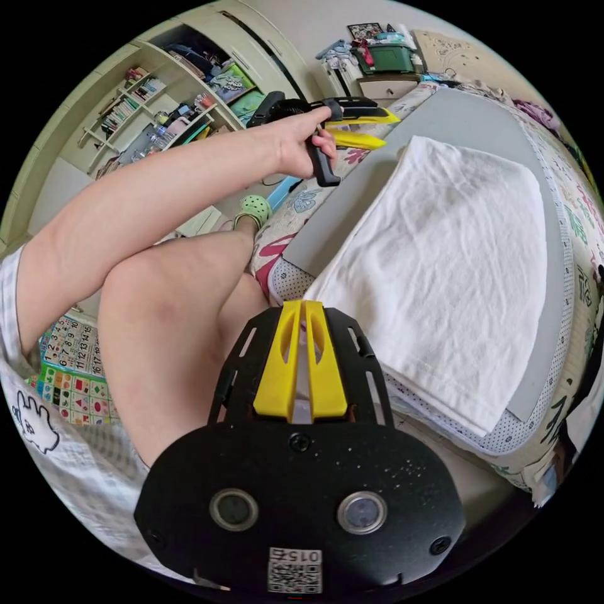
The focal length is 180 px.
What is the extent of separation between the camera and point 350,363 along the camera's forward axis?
7.5cm

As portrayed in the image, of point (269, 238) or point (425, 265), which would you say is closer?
point (425, 265)

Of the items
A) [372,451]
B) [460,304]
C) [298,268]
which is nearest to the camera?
[372,451]

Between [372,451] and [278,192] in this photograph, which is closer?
[372,451]

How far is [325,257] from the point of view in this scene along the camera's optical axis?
289 mm

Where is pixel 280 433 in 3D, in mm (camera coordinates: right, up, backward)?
(-7, -40, -46)

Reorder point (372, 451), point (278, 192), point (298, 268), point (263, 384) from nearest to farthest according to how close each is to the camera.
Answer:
point (372, 451), point (263, 384), point (298, 268), point (278, 192)

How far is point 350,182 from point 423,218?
180 mm

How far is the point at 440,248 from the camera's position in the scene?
0.196m

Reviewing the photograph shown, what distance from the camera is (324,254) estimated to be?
0.292 meters

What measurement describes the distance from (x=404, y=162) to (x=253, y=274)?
39.9 centimetres

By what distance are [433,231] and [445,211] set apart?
0.163 feet

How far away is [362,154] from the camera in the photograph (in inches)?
13.95

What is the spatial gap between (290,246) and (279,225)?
0.339 ft

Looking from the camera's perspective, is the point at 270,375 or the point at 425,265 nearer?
the point at 270,375

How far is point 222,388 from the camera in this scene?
0.214ft

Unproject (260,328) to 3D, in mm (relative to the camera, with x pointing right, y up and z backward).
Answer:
(-24, -12, -93)

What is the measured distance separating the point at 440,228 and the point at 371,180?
0.181 metres

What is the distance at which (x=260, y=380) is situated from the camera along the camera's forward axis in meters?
0.068

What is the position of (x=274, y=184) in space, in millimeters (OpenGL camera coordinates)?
(-296, 1203, -1493)

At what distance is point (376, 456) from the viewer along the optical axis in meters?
0.039

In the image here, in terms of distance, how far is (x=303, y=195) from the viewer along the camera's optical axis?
40.4 cm

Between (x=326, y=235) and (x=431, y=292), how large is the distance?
20.0 centimetres
